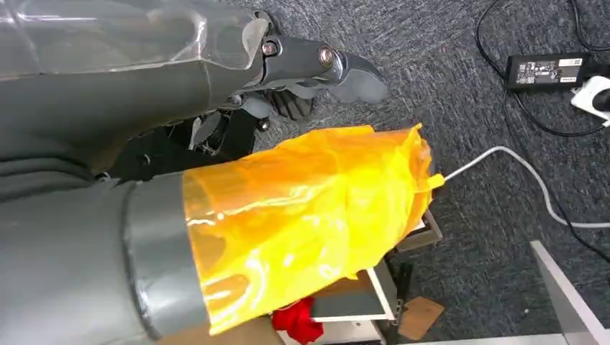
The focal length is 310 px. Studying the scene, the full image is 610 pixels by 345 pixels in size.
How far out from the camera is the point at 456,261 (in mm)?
671

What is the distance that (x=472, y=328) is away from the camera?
2.415ft

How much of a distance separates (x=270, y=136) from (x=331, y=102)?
0.522ft

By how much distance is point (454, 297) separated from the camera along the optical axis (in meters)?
0.71

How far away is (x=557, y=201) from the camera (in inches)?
21.84

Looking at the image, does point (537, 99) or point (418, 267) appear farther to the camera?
point (418, 267)

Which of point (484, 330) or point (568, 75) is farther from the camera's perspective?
point (484, 330)

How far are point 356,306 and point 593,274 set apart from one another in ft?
1.52

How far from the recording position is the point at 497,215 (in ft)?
1.97

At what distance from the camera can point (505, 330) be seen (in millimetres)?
711

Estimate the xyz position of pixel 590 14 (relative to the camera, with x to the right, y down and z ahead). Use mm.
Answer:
(407, -228, 442)

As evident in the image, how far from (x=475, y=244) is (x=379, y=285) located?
0.22 meters

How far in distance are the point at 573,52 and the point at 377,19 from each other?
0.29 metres

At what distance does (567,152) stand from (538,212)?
12.1 cm

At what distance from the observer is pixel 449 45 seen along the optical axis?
1.674ft

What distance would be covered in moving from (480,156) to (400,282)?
0.35 meters

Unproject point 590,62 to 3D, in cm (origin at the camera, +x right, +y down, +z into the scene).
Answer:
(42.3, -16.6, 45.8)

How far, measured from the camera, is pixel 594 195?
0.53 metres

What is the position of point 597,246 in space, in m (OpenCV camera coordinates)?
(0.537, 0.132, 0.568)

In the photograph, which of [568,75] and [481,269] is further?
[481,269]

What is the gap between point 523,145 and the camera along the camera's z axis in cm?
53.5
